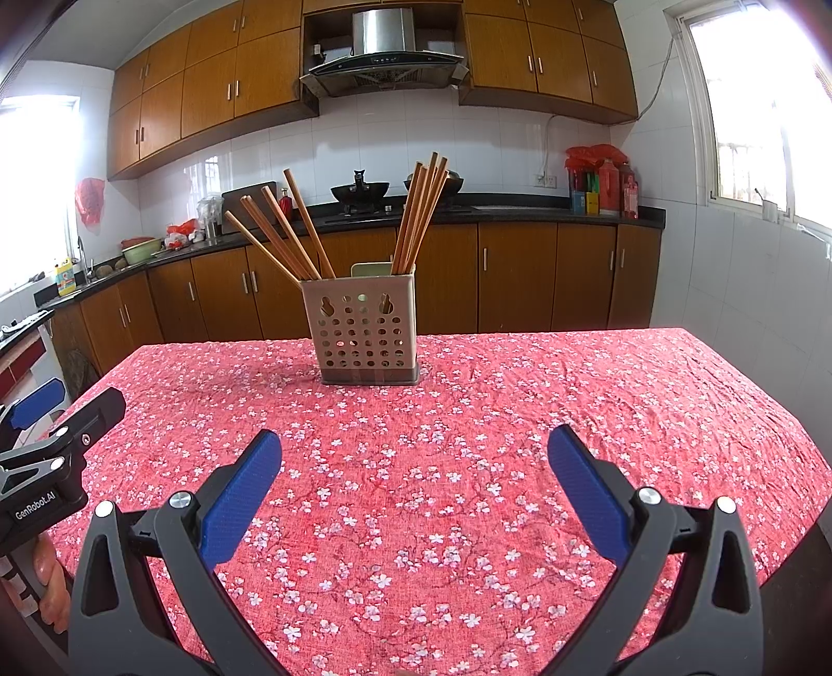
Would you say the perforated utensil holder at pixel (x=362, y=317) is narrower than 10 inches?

yes

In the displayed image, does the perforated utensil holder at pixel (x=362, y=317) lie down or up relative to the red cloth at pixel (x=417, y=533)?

up

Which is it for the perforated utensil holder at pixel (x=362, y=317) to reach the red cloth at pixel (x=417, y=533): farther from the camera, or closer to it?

closer

